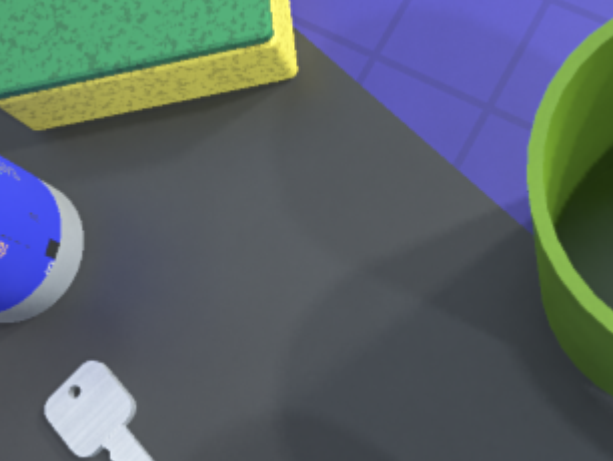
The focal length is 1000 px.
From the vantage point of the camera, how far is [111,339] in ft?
1.017

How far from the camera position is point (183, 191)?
1.037ft

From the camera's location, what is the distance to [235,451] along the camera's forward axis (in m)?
0.292

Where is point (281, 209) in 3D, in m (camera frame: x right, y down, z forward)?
(-0.008, -0.007, 0.307)

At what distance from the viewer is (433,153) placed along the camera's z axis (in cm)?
29.9

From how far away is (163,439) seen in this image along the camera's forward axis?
0.299 meters

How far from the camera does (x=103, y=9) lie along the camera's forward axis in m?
0.299

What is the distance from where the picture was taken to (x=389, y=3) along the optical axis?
1.033 feet

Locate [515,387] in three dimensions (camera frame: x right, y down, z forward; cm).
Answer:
(5.8, 4.3, 27.7)

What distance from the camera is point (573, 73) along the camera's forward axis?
0.191m
